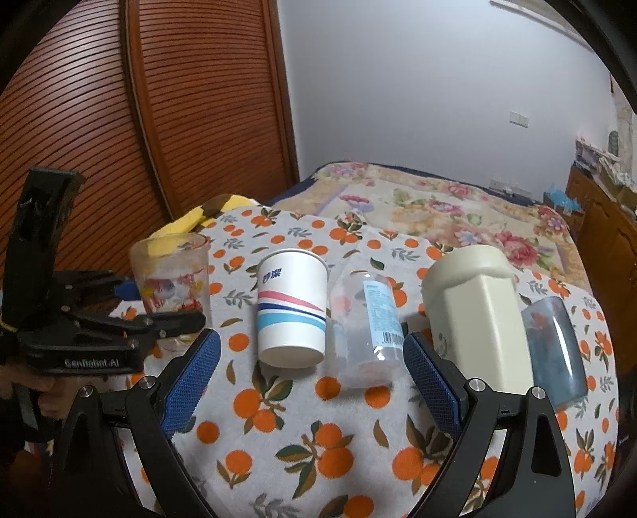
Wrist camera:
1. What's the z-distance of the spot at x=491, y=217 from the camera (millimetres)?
837
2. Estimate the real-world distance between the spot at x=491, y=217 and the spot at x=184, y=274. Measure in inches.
44
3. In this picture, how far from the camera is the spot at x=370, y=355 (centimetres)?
15
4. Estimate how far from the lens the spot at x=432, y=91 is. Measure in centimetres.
135
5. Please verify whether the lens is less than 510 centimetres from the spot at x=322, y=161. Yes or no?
Yes.
